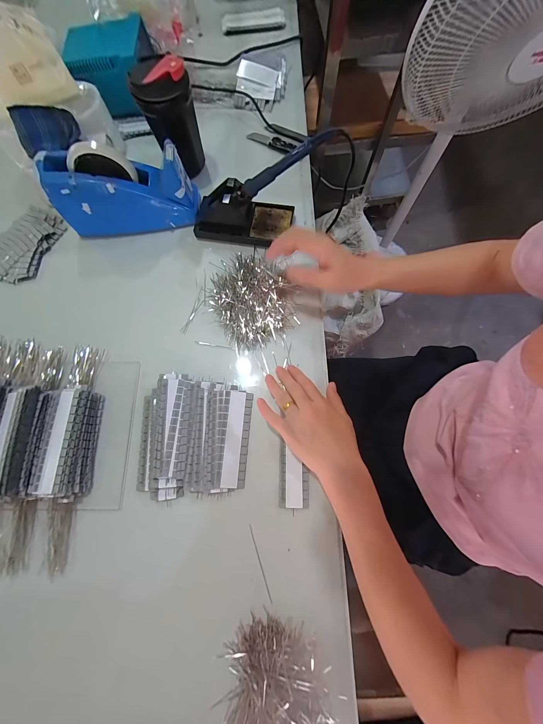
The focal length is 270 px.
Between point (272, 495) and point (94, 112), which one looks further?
point (94, 112)

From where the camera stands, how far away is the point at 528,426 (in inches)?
9.55

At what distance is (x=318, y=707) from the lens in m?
0.294

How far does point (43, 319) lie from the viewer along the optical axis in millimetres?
432

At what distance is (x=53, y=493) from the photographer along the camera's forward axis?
33.3cm

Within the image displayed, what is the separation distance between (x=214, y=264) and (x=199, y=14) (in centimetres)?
61.8

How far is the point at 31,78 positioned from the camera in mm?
407

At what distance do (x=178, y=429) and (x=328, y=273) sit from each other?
11.38 inches

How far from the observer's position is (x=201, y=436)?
0.365 metres

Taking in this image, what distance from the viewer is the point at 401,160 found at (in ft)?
3.643

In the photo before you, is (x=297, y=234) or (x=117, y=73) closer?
(x=297, y=234)

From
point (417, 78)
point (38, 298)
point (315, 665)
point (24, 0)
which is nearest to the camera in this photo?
point (315, 665)

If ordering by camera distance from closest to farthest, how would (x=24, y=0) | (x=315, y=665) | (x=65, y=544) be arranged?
1. (x=315, y=665)
2. (x=65, y=544)
3. (x=24, y=0)

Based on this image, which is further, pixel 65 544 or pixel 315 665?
pixel 65 544

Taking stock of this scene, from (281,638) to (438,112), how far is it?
3.184 ft

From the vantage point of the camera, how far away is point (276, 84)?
54.5 cm

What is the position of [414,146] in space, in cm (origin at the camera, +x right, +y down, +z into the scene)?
(55.0, -83.1, 104.6)

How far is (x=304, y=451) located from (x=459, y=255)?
1.149 feet

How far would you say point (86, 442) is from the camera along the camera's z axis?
1.201ft

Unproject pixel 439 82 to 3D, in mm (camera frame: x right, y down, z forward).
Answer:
(316, -525, 511)

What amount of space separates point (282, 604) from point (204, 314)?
39.4cm

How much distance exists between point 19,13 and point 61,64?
6.3cm

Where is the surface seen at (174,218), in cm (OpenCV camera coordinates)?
(-16.4, -24.4, 46.0)
